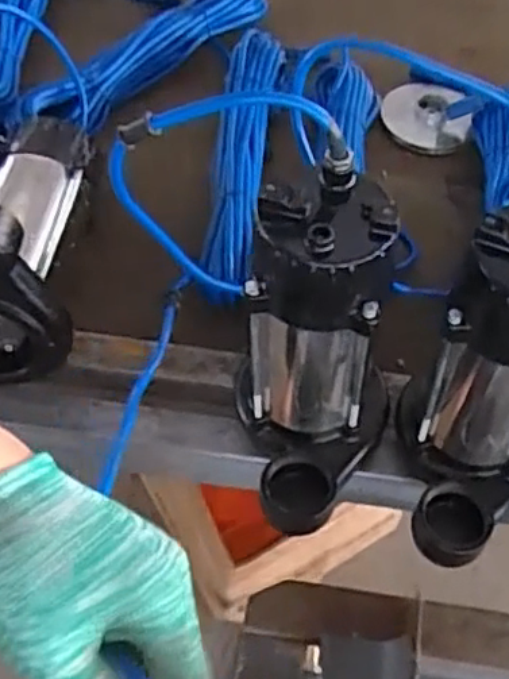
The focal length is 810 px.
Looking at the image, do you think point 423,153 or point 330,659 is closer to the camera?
point 330,659

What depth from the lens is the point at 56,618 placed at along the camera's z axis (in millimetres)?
345

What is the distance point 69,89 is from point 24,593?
626mm

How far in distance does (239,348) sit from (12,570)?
0.384 metres

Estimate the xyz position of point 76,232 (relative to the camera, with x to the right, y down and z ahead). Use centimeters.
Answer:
(-16.1, -9.8, 75.6)

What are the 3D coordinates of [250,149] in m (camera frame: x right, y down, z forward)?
(-0.003, -0.182, 0.772)

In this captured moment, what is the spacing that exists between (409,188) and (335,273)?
37.9 cm

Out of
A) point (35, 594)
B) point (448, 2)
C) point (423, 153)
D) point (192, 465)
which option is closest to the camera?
point (35, 594)

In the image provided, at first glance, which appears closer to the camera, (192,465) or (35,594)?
(35,594)

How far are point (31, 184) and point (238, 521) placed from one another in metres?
0.736

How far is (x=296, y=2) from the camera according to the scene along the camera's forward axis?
106.3 cm

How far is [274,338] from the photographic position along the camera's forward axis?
567mm

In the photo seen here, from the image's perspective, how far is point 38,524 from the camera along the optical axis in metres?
0.355

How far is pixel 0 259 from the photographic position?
23.17 inches

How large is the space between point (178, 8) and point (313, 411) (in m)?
0.547

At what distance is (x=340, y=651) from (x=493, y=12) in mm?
831

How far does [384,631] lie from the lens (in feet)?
1.884

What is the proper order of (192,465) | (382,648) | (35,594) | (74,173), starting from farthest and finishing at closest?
(74,173)
(192,465)
(382,648)
(35,594)

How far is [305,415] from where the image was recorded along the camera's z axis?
0.627 m

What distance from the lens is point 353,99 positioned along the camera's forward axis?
853 mm

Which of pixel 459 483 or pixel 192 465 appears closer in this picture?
pixel 459 483

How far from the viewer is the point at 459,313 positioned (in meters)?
0.495

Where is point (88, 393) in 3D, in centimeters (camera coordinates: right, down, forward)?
(-13.6, 4.4, 69.3)
